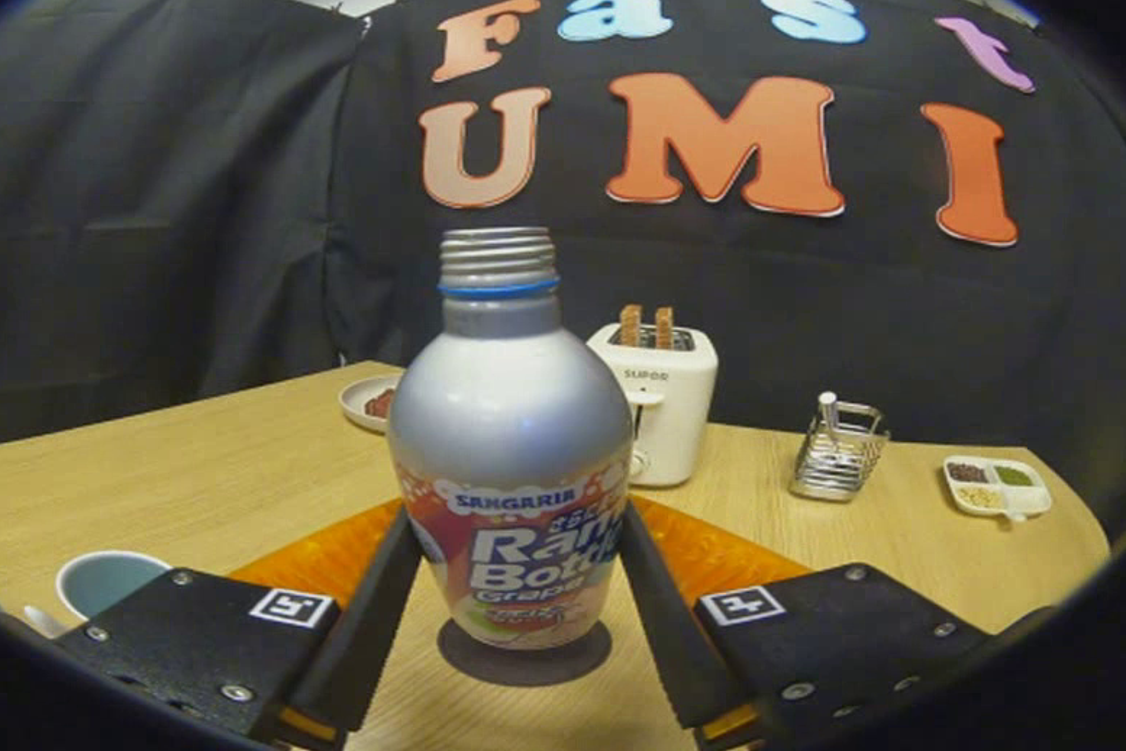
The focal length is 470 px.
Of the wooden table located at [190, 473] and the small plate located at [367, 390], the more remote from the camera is the small plate.
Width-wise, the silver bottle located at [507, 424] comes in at 6.1 cm.
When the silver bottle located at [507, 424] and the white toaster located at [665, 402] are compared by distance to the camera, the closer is the silver bottle.
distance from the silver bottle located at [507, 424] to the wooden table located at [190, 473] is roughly 49.3 cm
